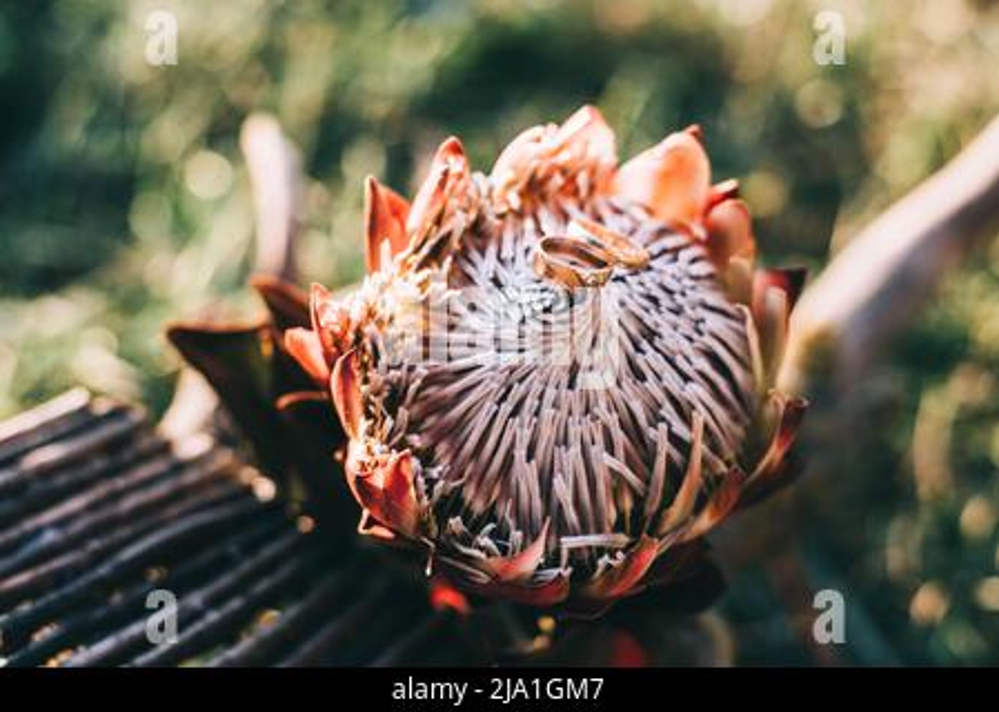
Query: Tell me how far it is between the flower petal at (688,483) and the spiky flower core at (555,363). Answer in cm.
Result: 4.7
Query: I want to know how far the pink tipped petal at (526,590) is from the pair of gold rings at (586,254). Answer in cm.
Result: 9.1
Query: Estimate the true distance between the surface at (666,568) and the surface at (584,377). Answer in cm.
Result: 5.8
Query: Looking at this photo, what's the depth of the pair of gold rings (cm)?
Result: 45.7
